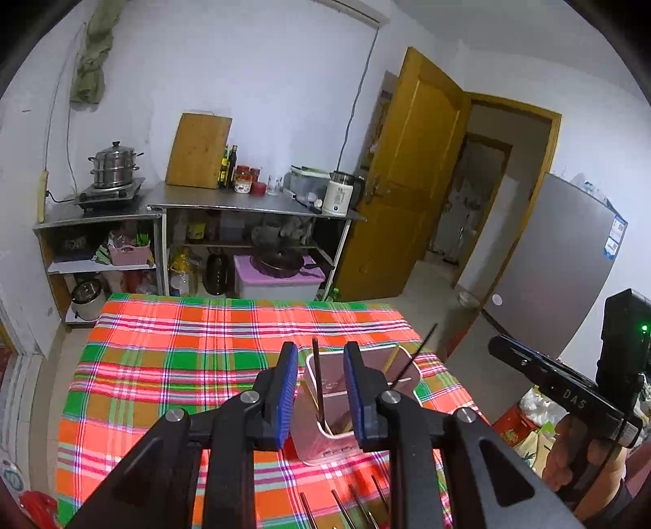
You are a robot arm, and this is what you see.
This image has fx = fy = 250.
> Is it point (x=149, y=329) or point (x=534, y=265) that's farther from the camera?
Point (x=534, y=265).
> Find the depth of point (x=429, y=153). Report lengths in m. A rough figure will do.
1.5 metres.
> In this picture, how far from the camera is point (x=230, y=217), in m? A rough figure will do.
1.4 metres.
